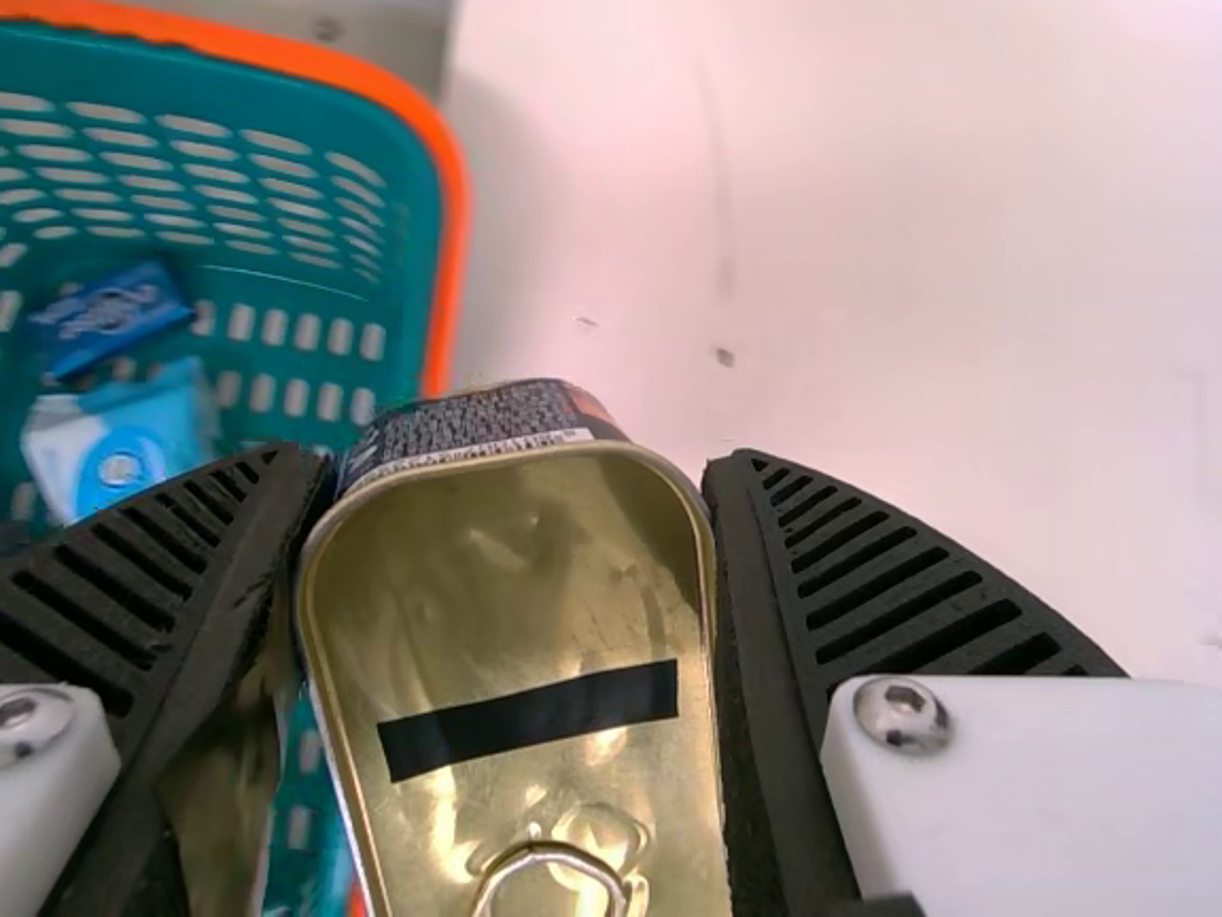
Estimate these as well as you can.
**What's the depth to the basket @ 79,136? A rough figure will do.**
34 cm

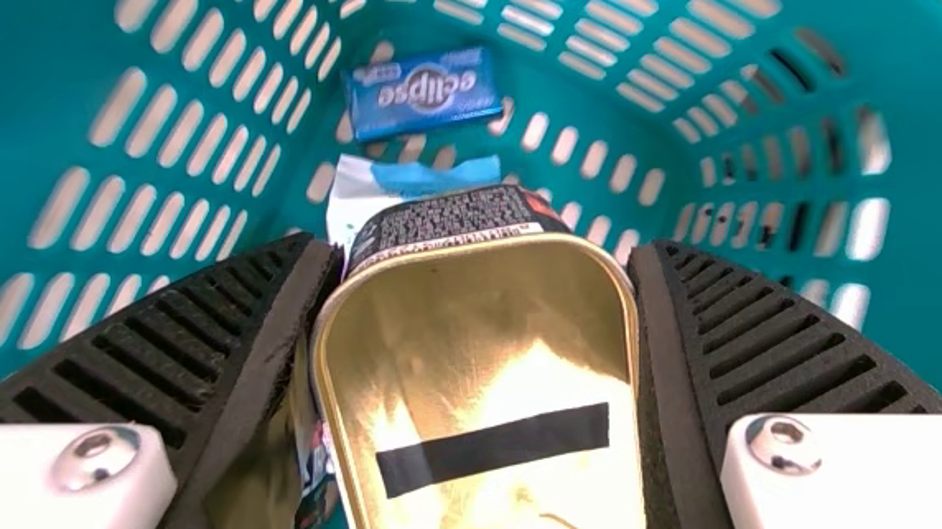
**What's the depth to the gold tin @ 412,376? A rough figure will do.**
11 cm

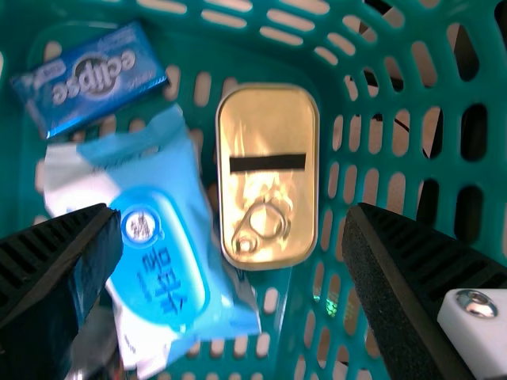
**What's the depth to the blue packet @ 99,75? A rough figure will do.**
17 cm

